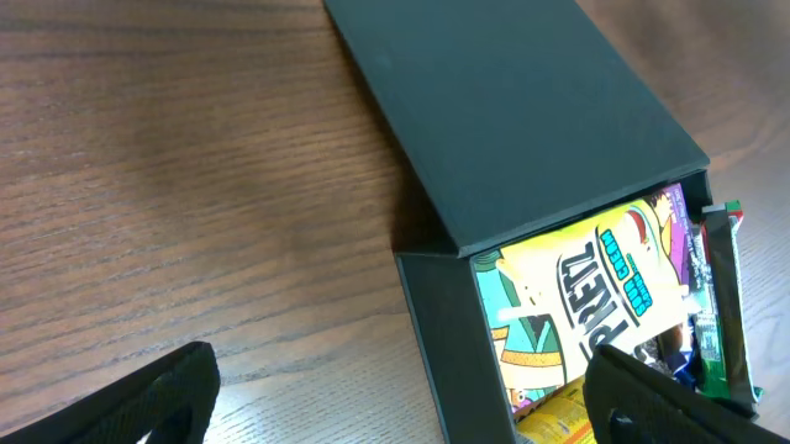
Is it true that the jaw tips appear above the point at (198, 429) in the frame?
Yes.
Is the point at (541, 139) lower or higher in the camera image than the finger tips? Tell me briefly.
In the camera image, the point at (541, 139) appears higher than the finger tips.
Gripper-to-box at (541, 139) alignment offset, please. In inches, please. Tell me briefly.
3.2 inches right and 0.6 inches up, then it's aligned.
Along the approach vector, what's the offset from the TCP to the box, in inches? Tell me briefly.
6.0 inches more.
